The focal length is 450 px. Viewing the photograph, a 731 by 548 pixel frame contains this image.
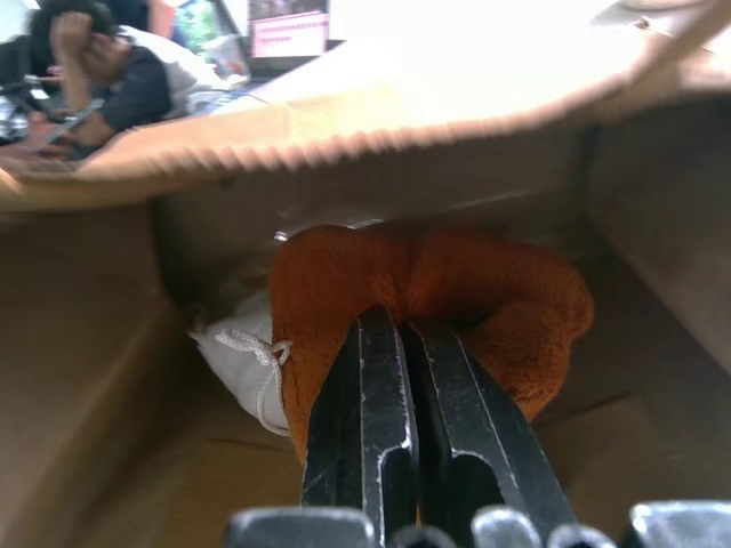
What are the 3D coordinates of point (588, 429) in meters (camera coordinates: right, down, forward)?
(0.070, 0.048, 0.136)

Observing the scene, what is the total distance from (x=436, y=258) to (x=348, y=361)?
4.6cm

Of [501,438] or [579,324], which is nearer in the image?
[501,438]

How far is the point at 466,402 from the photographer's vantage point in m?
0.07

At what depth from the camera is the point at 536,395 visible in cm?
9.6

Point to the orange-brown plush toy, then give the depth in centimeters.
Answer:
(487, 285), 10.9 centimeters

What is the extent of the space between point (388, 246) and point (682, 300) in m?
0.10

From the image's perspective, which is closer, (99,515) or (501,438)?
(501,438)

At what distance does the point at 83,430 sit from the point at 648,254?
0.20 meters

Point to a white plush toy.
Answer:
(234, 355)

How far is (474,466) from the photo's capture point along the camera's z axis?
59 mm

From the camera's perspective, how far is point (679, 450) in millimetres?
128

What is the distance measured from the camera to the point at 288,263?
0.379ft

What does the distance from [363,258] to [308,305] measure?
1.8 centimetres

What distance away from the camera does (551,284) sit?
0.11 metres

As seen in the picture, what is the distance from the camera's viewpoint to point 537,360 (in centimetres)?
9.4

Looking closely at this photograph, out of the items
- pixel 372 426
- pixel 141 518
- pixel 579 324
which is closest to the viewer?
pixel 372 426

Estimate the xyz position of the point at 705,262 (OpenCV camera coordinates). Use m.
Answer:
(0.109, -0.004, 0.141)

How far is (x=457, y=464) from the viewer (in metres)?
0.06
